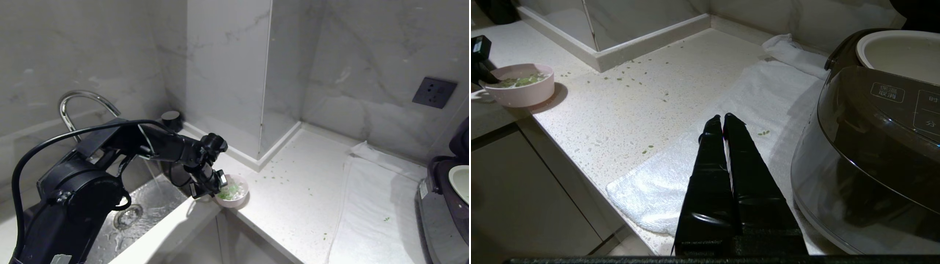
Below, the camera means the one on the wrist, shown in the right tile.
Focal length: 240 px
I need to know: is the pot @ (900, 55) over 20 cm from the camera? Yes
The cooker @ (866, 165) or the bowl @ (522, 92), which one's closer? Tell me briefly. Looks like the cooker.
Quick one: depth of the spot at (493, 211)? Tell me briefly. 58.1 cm from the camera.
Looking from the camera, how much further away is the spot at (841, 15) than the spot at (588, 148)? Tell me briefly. Around 14.1 cm deeper.
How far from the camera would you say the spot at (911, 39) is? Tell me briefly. 34.7 cm from the camera.
